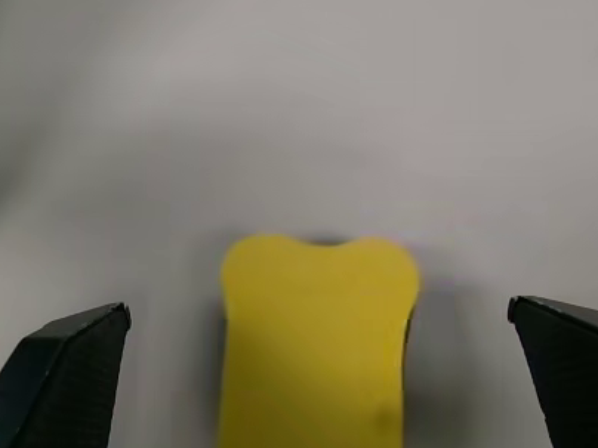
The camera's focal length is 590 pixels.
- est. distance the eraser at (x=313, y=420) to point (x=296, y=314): 2.0 cm.
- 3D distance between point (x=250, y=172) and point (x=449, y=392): 6.0 cm.
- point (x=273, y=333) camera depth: 10.0 cm.
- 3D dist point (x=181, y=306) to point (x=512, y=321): 6.1 cm.
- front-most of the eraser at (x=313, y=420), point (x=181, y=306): The eraser at (x=313, y=420).
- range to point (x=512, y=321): 10.0 cm.
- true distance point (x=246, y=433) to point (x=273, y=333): 1.8 cm.
